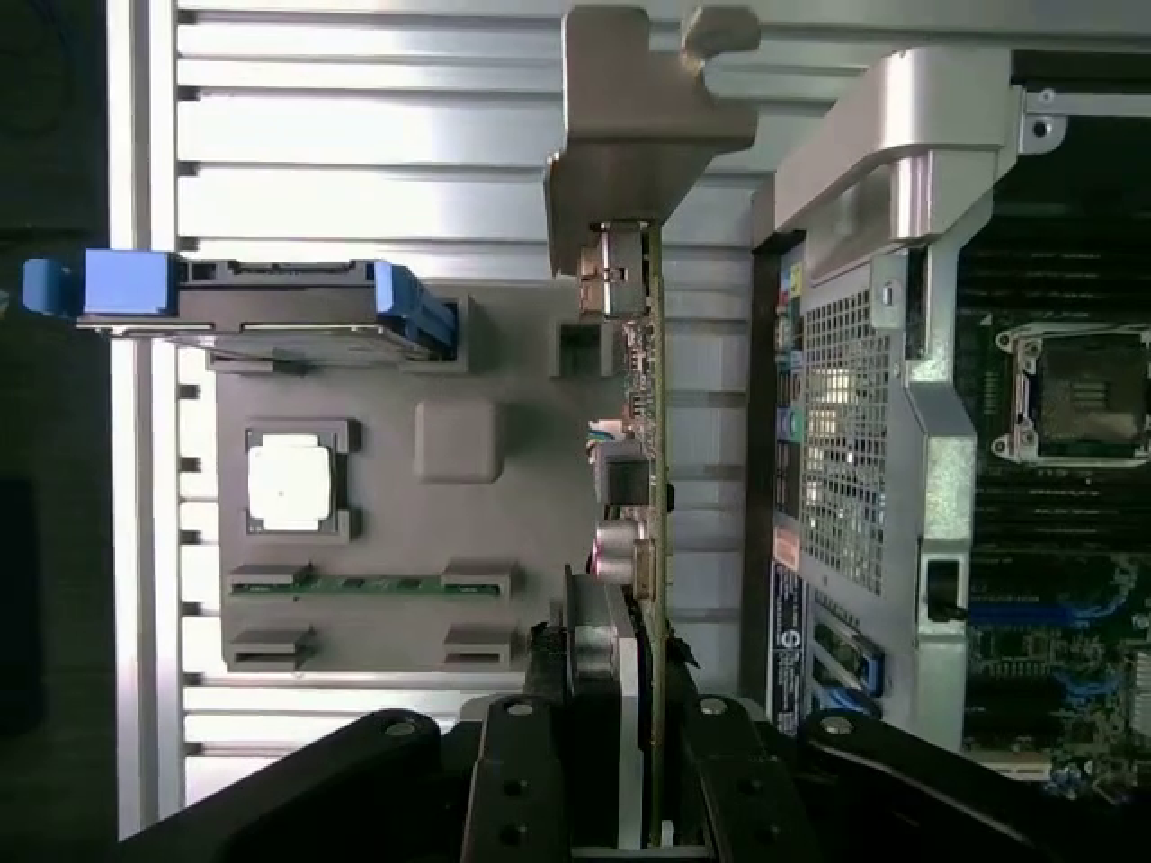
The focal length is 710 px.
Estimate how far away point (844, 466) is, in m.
0.281
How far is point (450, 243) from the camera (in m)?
0.380
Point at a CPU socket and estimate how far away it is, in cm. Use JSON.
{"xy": [1076, 373], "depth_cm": 36.6}
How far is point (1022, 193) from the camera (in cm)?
32.7
